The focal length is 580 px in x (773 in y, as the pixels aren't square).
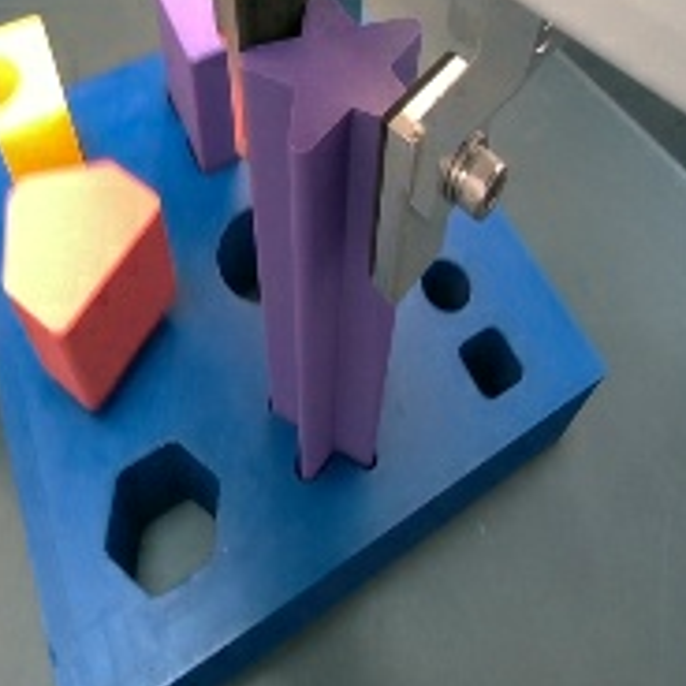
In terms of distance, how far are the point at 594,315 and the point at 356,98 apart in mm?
240

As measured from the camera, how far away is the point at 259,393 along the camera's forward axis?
0.766 feet

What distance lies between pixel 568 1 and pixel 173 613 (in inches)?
7.24

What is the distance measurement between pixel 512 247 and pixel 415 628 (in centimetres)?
13.4

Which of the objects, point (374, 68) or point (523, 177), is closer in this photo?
point (374, 68)

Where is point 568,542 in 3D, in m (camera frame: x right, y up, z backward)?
(0.102, -0.068, -0.273)

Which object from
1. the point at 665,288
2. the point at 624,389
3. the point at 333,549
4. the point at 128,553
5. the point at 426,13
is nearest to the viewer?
the point at 333,549

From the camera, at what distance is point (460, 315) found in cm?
25.7

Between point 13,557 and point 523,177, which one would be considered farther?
point 523,177

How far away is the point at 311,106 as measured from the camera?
125 mm

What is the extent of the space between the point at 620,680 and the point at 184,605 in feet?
0.594

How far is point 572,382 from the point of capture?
24.9 cm

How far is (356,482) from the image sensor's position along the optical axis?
0.223 meters

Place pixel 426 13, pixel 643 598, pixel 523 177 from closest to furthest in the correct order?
pixel 643 598
pixel 523 177
pixel 426 13

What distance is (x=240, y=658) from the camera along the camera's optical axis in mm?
220

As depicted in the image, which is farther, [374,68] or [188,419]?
[188,419]

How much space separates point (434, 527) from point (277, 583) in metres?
0.085

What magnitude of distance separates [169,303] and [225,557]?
0.282ft

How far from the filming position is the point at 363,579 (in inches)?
9.79

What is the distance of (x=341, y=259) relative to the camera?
0.154 m

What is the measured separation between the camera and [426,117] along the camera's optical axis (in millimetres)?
106

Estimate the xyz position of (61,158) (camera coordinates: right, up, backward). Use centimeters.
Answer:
(-11.7, 5.8, -23.2)

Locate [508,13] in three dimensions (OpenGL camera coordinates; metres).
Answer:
(0.027, 0.041, -0.095)
